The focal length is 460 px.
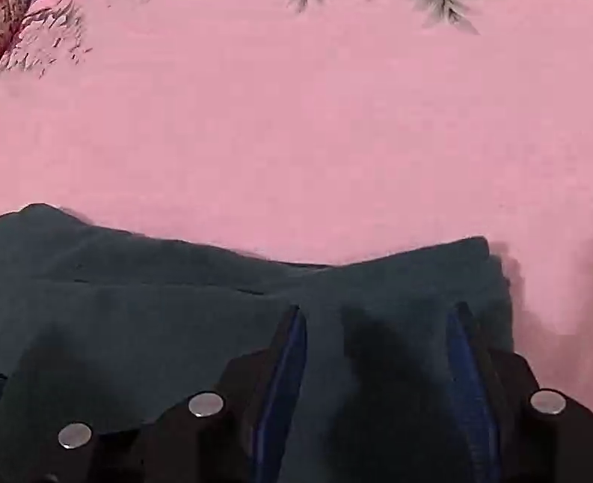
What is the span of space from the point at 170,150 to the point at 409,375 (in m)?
0.202

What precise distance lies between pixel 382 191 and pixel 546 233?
0.238ft

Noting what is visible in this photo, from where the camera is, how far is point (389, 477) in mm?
124

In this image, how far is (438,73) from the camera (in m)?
0.220

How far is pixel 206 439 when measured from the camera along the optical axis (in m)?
0.076

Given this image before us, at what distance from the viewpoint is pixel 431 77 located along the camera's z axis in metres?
0.220

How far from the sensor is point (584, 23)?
0.658ft

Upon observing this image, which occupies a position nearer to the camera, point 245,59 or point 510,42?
point 510,42

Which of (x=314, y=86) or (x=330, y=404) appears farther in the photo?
(x=314, y=86)

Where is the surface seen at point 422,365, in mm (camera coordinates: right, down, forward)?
(38, 39, 136)

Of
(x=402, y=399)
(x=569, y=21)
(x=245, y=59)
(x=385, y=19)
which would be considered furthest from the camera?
(x=245, y=59)

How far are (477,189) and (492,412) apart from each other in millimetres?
123

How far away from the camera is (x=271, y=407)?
86 mm

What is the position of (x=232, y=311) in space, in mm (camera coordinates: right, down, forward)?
(-23, 25, 165)

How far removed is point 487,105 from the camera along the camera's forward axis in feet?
0.648

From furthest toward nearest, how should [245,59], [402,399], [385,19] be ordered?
[245,59] → [385,19] → [402,399]

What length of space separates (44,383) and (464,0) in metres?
0.314

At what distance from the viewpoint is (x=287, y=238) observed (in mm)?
203

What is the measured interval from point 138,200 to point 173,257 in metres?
0.074

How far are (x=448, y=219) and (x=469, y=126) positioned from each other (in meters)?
0.051

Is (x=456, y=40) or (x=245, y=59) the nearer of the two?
(x=456, y=40)

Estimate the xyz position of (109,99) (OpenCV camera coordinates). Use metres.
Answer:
(-0.159, -0.111, 0.347)

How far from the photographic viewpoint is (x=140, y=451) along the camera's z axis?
0.078 m
